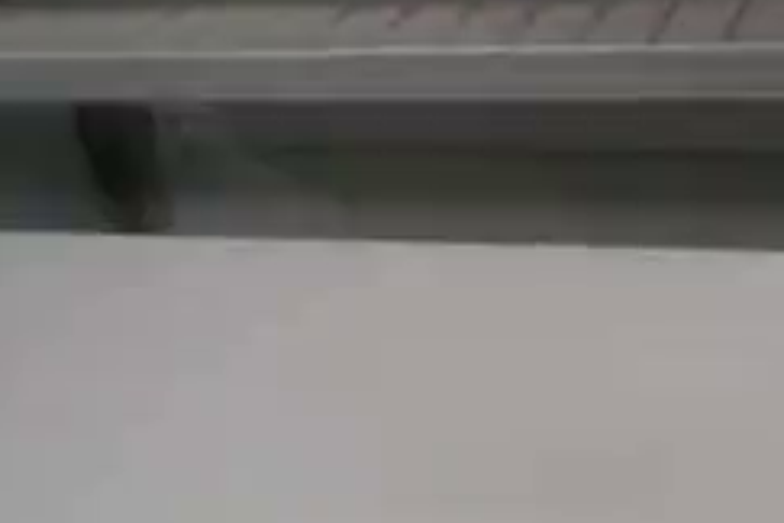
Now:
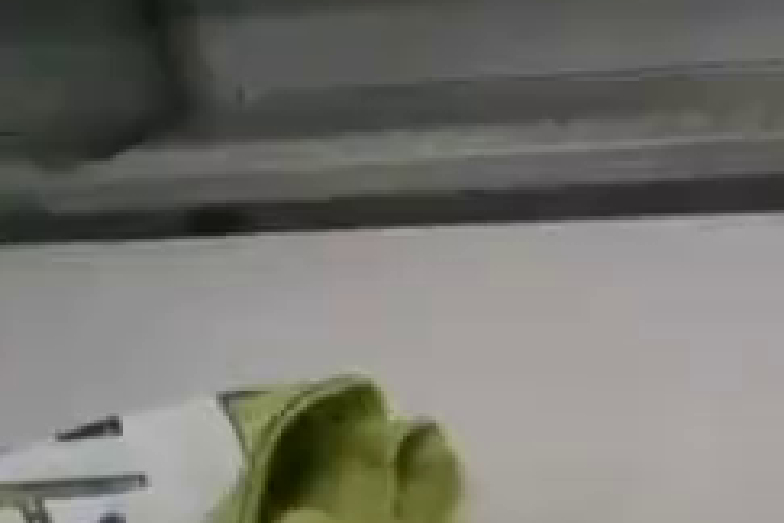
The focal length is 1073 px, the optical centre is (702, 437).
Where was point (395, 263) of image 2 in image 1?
[219, 323]
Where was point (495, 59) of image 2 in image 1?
out of view
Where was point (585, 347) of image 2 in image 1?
out of view
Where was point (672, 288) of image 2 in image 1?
[703, 453]
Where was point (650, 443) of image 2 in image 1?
out of view
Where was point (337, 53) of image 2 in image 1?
out of view
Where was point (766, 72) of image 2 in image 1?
out of view
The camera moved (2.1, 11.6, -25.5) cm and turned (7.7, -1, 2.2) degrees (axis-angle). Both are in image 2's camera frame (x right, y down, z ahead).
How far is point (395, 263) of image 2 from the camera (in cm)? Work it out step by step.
Match in image 1: (219, 323)
Lens distortion: small
With the camera's turn undone = (219, 323) rotated by (-7.7, 1, -2.2) degrees = (242, 486)
Shift in y = 486 - 263 = 223 px
Pixels from centre = 486 - 437 = 49 px
Depth = (focal length * move down - pixels from centre * move ahead) / shift = (1073 * 11.6 - 49 * (-25.5)) / 223 = (12446.8 - (-1249.5)) / 223 = 13696.3 / 223 = 61.4 cm
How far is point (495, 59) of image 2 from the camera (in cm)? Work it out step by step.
Match in image 1: out of view, so can't triangulate
Depth: about 142.2 cm
